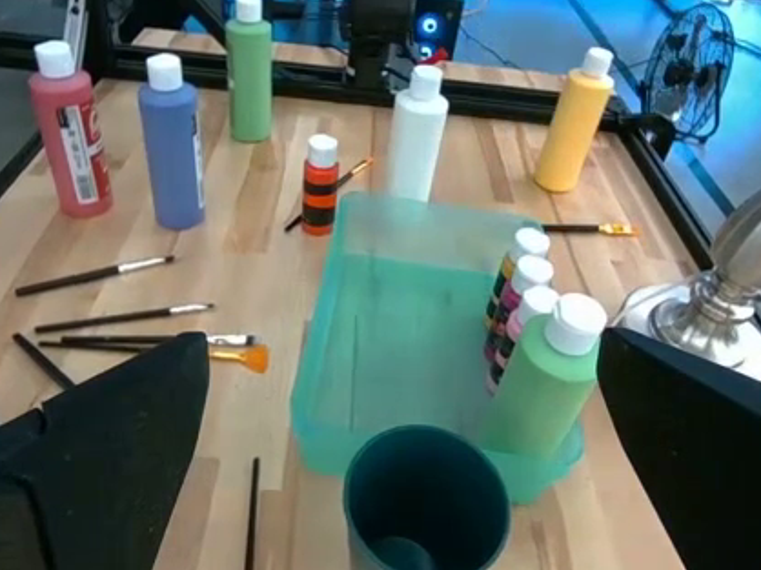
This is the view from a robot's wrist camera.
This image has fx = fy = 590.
Q: Please estimate how far the dark green cup lies ahead of the gripper tips along its pointing axis.
A: ~0.178 meters.
Q: With depth held fixed, what translation aligns the gripper with the dark green cup?
A: Right by 0.026 meters and down by 0.197 meters.
